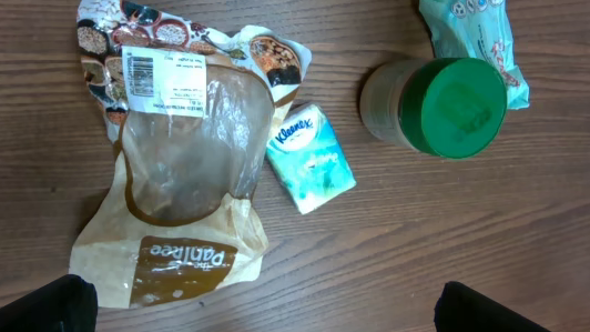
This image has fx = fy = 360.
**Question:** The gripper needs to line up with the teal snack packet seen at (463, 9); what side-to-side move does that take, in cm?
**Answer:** Right by 16 centimetres.

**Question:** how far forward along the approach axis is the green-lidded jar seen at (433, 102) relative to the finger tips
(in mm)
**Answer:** 152 millimetres.

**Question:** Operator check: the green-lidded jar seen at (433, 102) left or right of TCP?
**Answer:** Right.

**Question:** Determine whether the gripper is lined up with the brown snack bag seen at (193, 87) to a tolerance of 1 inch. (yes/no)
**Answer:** No.

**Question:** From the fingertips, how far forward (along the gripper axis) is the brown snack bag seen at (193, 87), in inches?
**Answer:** 6 inches.

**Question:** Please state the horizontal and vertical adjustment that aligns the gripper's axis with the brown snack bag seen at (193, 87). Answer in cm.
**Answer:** Left by 4 centimetres, then up by 2 centimetres.

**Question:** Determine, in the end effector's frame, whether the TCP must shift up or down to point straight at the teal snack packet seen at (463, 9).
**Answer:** Up.

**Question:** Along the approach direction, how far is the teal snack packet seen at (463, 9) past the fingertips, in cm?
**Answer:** 23 centimetres.

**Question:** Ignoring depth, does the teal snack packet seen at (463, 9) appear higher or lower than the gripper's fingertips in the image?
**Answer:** Higher.

